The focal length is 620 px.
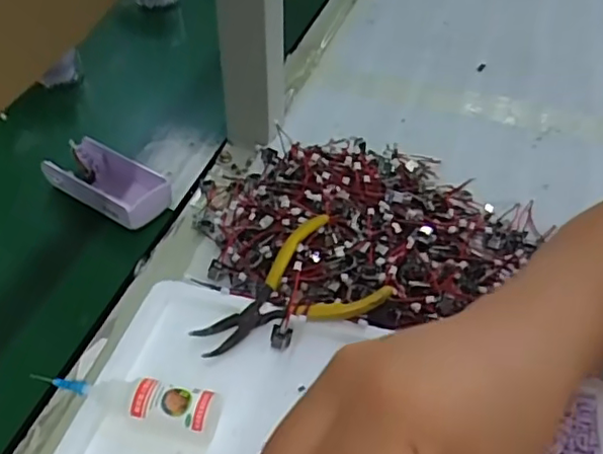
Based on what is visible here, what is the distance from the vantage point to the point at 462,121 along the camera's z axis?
558mm

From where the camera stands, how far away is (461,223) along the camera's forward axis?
1.370ft

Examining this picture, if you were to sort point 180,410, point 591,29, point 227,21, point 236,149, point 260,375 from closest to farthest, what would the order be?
point 180,410, point 260,375, point 227,21, point 236,149, point 591,29

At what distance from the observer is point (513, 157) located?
52.0 centimetres

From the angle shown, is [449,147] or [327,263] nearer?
[327,263]

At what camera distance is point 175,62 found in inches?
29.64

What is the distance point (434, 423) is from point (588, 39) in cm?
104.1

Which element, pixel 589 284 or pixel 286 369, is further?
pixel 286 369

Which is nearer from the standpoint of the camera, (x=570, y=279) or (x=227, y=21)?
(x=570, y=279)

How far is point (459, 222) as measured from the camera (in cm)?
41.7

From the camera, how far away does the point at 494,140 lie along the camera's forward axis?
21.11 inches

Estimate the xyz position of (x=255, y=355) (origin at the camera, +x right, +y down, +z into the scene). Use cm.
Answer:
(-2.7, 7.5, 36.0)

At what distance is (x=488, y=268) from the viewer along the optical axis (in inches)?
16.23

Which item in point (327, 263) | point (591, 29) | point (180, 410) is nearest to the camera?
point (180, 410)

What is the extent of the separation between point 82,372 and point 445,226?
0.252m

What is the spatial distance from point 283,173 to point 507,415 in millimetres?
279

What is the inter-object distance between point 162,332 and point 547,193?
1.067 ft

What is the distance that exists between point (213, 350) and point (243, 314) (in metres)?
0.027

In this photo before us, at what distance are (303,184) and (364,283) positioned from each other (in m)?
0.091

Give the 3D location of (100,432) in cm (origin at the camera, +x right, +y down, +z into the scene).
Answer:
(-10.3, 10.5, 31.6)

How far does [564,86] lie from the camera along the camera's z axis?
44.99 inches

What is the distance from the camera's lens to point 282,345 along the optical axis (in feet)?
1.193

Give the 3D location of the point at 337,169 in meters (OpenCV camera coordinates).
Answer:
(0.025, -0.040, 0.428)
